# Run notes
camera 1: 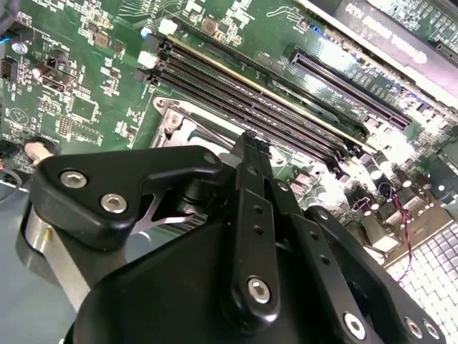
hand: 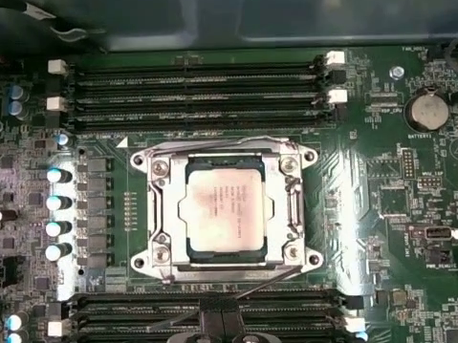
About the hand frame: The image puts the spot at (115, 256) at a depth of 20.2 cm.
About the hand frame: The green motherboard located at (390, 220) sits 21.4 cm from the camera.
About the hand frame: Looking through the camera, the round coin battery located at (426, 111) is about 21.4 cm away.
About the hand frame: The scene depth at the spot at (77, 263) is 20.0 cm.
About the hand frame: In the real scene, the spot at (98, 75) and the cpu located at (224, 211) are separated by 10.3 cm, point to point.
